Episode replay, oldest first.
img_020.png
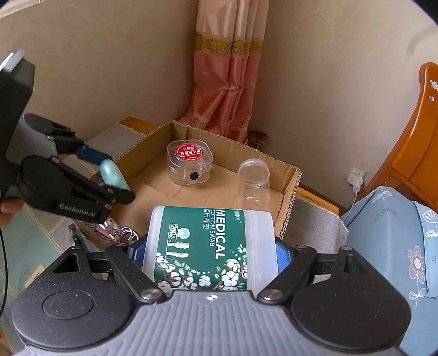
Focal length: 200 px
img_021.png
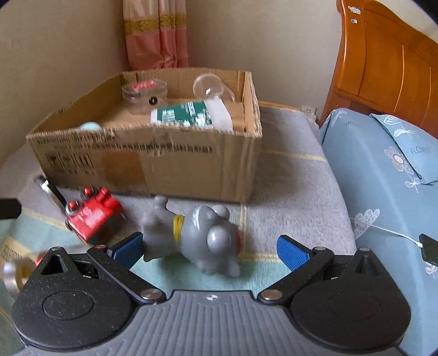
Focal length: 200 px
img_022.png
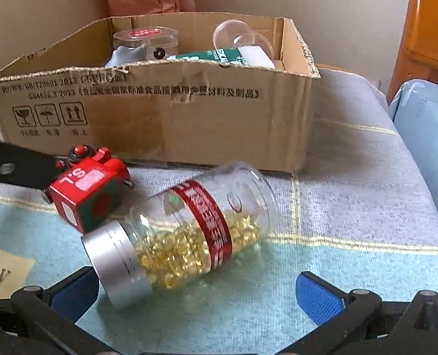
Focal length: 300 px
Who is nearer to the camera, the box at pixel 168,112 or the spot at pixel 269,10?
the box at pixel 168,112

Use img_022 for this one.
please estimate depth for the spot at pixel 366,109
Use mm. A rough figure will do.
314 mm

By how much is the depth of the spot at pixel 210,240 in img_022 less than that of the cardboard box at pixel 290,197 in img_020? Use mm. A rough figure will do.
138 mm

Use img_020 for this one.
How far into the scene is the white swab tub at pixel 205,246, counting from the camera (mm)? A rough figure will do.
107 mm

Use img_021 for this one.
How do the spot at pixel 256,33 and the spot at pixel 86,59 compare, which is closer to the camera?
the spot at pixel 86,59

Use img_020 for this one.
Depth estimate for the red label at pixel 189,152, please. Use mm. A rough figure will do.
329 mm

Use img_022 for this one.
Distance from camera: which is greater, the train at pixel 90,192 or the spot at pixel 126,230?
the train at pixel 90,192

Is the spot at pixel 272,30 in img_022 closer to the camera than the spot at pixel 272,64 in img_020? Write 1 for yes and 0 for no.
1

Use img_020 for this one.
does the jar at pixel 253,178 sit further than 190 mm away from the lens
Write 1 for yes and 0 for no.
1

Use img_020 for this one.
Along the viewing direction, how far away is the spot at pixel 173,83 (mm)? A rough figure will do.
660 mm

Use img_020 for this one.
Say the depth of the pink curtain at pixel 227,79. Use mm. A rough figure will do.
636 mm

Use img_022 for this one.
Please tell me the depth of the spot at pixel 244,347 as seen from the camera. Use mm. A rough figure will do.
125 mm

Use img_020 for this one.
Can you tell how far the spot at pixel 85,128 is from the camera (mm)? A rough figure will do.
431 mm

